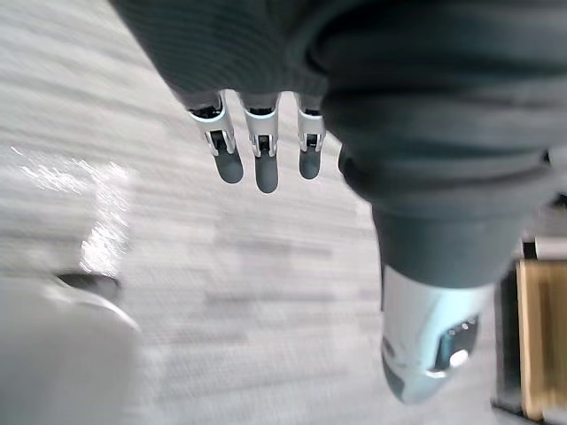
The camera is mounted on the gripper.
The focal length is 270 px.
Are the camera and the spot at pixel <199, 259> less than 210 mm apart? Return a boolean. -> False
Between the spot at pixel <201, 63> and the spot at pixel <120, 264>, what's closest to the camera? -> The spot at pixel <201, 63>.
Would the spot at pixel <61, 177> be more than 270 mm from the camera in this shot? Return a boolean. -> True
